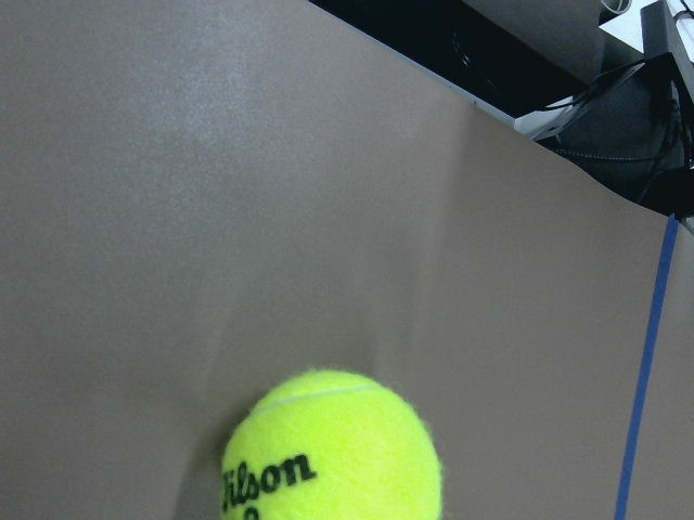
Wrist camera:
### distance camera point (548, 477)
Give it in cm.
25.8 cm

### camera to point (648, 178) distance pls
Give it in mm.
421 mm

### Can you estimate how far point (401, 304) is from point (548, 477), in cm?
12.8 cm

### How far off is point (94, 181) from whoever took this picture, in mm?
164 mm

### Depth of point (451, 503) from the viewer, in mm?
227 mm

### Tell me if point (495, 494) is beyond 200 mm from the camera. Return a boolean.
true

